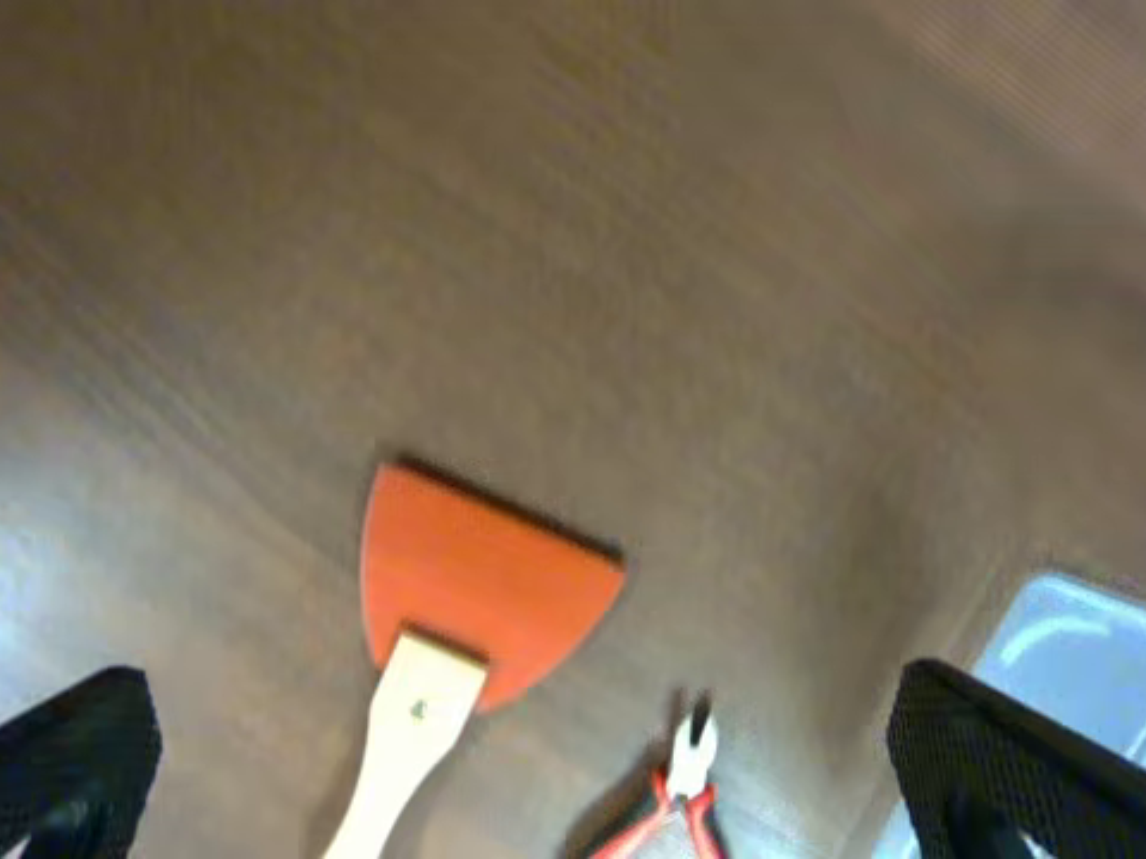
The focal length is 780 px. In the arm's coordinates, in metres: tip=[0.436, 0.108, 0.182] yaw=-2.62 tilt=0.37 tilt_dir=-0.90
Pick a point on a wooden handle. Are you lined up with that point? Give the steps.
Wooden handle: at (435, 678)
Spot straight below the gripper: (556, 476)
Gap right in the image ≈ -0.043 m
Gap up in the image ≈ -0.073 m
Image right, in the arm's axes = (cos(yaw), sin(yaw)) = (cos(-2.62), sin(-2.62)) = (-0.867, -0.498)
Image up, in the arm's axes = (-sin(yaw), cos(yaw)) = (0.498, -0.867)
Move = gap right * image right + gap up * image up = -0.043 * (-0.867, -0.498) + (-0.073) * (0.498, -0.867) = (0.001, 0.085) m
Target = tip + move = (0.436, 0.108) + (0.001, 0.085) = (0.437, 0.193) m
Distance to move = sqrt(0.001^2 + 0.085^2) = 0.085 m
Lined up (within 0.02 m)? 0.085 >= 0.02, so no
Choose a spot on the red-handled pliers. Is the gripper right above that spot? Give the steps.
Red-handled pliers: at (674, 814)
Spot straight below the gripper: (556, 476)
Gap right in the image ≈ 0.046 m
Gap up in the image ≈ -0.130 m
Image right, in the arm's axes = (cos(yaw), sin(yaw)) = (cos(-2.62), sin(-2.62)) = (-0.867, -0.498)
Image up, in the arm's axes = (-sin(yaw), cos(yaw)) = (0.498, -0.867)
Move = gap right * image right + gap up * image up = 0.046 * (-0.867, -0.498) + (-0.130) * (0.498, -0.867) = (-0.105, 0.090) m
Target = tip + move = (0.436, 0.108) + (-0.105, 0.090) = (0.331, 0.198) m
Distance to move = sqrt((-0.105)^2 + 0.090^2) = 0.138 m
Lined up (within 0.02 m)? 0.138 >= 0.02, so no
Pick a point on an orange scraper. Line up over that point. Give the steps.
Orange scraper: at (488, 588)
Spot straight below the gripper: (556, 476)
Gap right in the image ≈ -0.025 m
Gap up in the image ≈ -0.041 m
Image right, in the arm's axes = (cos(yaw), sin(yaw)) = (cos(-2.62), sin(-2.62)) = (-0.867, -0.498)
Image up, in the arm's axes = (-sin(yaw), cos(yaw)) = (0.498, -0.867)
Move = gap right * image right + gap up * image up = -0.025 * (-0.867, -0.498) + (-0.041) * (0.498, -0.867) = (0.001, 0.048) m
Target = tip + move = (0.436, 0.108) + (0.001, 0.048) = (0.437, 0.156) m
Distance to move = sqrt(0.001^2 + 0.048^2) = 0.048 m
Lined up before the move (within 0.02 m)? 0.048 >= 0.02, so no
